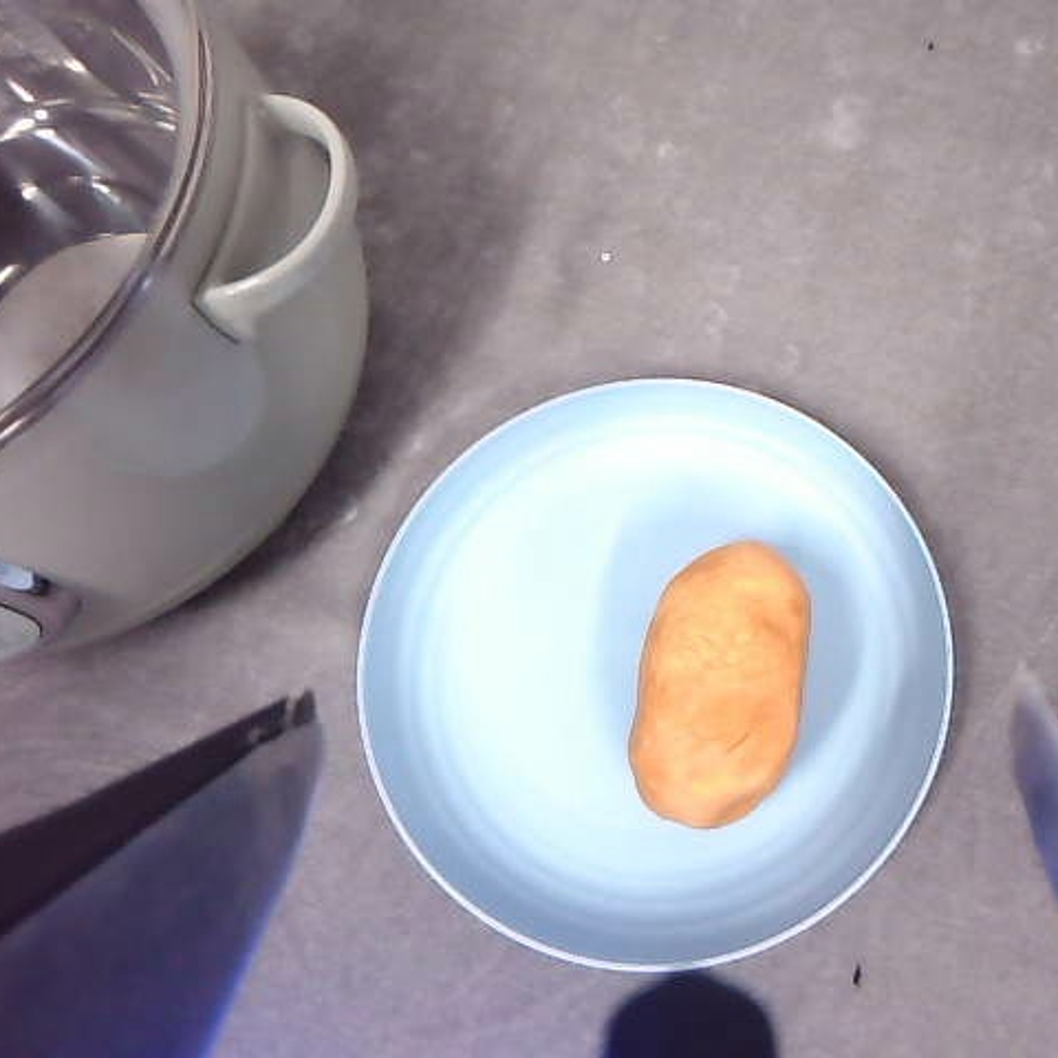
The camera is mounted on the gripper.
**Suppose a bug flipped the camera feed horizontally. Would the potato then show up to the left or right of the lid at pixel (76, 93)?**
left

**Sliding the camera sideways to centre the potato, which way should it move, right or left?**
right

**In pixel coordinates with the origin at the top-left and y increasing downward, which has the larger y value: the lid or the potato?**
the potato

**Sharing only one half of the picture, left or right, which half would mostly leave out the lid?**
right

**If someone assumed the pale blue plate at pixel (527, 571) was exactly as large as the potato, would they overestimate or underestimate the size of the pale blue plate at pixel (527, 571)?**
underestimate

